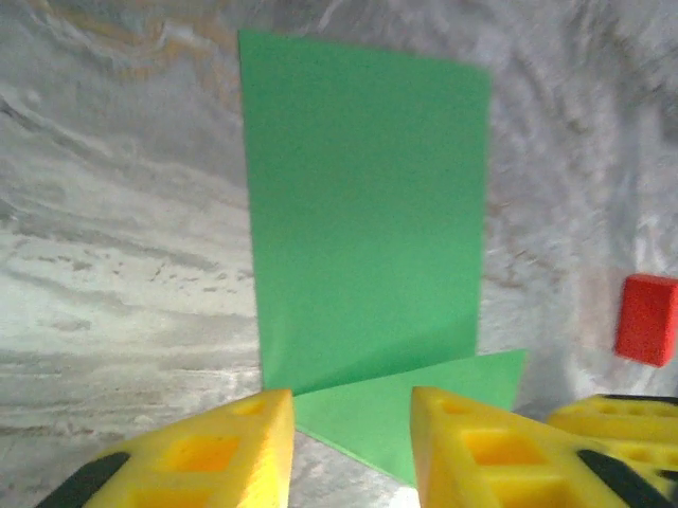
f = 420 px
Operator: Would moving the gripper 0.03 m in its pointing direction leave it still before the green paper located at (366, 142)?
Robot: yes
Operator: Is the closest approach of the TCP's axis to the green paper located at (366, 142) within 0.02 m?
Robot: no
Operator: How far do the fingertips need to slide left or right to match up with the red block located at (648, 318)?
Robot: Something like 0.211 m to the right.
Operator: Advance the TCP 0.27 m along its approach direction: would it remain short of the red block located at (648, 318)?
Robot: no
